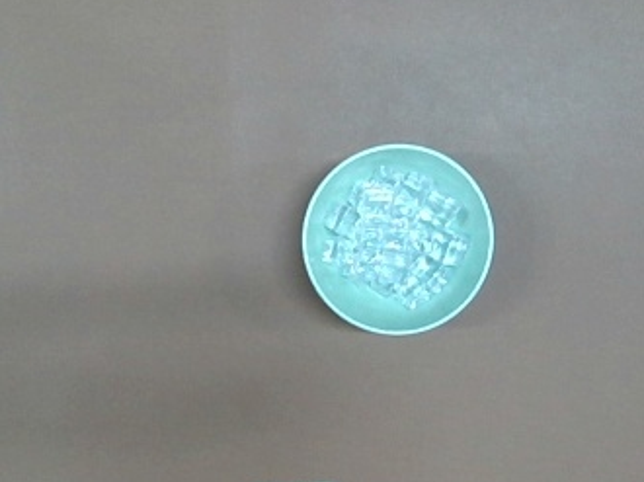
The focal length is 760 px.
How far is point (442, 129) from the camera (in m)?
0.574
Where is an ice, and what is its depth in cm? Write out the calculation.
Location: (397, 237)
Edge pixels: (349, 195), (447, 277)
Apparent span = sqrt((447 - 349)^2 + (277 - 195)^2) = 128 px
True span ≈ 9.4 cm
Depth = focal length * true span / apparent span = 760 * 9.4 / 128 = 55.8 cm
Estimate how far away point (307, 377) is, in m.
0.603
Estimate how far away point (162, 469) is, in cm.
61.5
